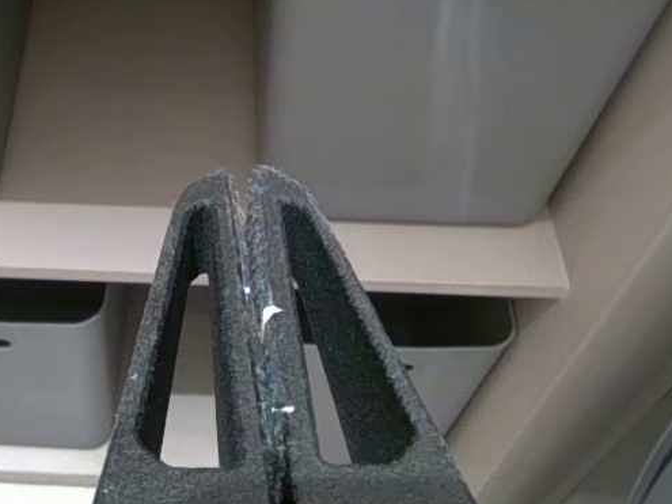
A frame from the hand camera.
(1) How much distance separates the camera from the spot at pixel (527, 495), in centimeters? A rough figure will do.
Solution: The spot at pixel (527, 495) sits about 91 centimeters away.
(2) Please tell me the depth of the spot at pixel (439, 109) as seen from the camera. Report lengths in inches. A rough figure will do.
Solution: The depth is 24 inches.
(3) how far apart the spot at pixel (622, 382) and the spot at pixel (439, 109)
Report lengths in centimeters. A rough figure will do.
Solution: It's about 26 centimeters.
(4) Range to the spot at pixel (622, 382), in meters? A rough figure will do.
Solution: Around 0.72 meters.
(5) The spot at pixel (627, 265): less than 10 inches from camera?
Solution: no
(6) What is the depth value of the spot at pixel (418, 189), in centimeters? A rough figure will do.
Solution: Somewhere near 70 centimeters.
